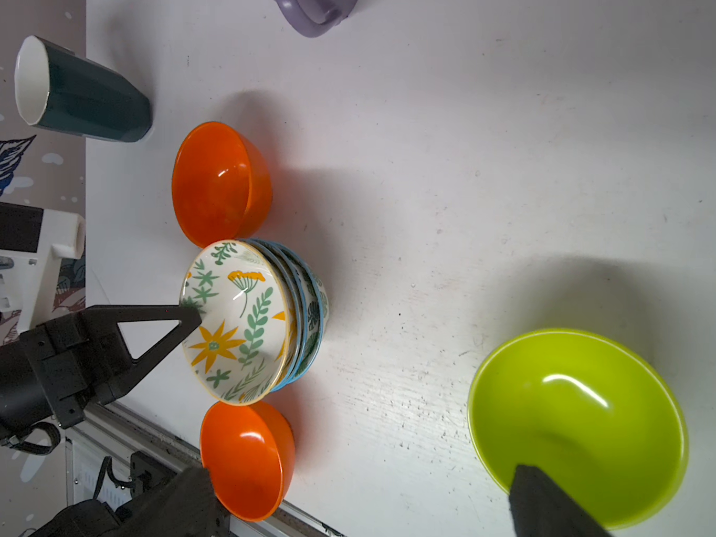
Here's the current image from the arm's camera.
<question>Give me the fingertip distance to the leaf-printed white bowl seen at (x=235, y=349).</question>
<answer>roughly 9.5 inches</answer>
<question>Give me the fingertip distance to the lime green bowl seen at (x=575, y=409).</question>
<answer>roughly 8.2 inches</answer>
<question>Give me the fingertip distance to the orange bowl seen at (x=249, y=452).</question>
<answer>roughly 12.8 inches</answer>
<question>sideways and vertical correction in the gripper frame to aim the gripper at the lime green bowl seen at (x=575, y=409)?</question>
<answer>right by 5.7 inches and down by 3.6 inches</answer>
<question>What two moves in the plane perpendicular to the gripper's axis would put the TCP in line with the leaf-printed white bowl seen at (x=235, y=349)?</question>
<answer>left by 4.4 inches and down by 3.9 inches</answer>
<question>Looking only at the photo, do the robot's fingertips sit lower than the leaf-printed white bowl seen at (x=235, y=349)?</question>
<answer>yes</answer>
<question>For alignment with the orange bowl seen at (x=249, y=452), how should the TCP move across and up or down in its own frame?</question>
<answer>left by 4.7 inches and down by 9.0 inches</answer>
